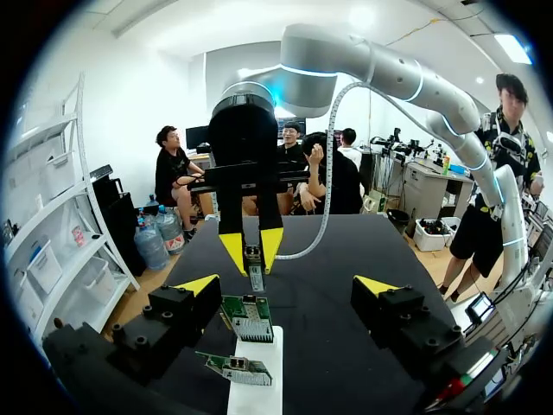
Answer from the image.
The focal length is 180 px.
Q1. Is the spot at pixel (436, 253) located more distant from the camera compared to the spot at pixel (350, 123)?
A1. No

Q2. More than 0.8 m between the camera and the spot at pixel (153, 137)?
A2. Yes

Q3. From the spot at pixel (295, 313), how far is the spot at pixel (150, 219), in m?
A3. 1.67

Q4. please estimate depth for the spot at pixel (419, 297)
(in m)
A4. 0.06

Q5. Estimate the real-world distance between the spot at pixel (153, 137) and the spot at pixel (350, 123). (in m)
A5. 2.89

Q6. Estimate how far from the lens the spot at pixel (306, 268) is. (in m)
A6. 0.42

Q7. Give me the depth of the spot at pixel (150, 219). (in m)
A7. 1.37

Q8. Range to the spot at pixel (295, 313), in m?
A8. 0.31

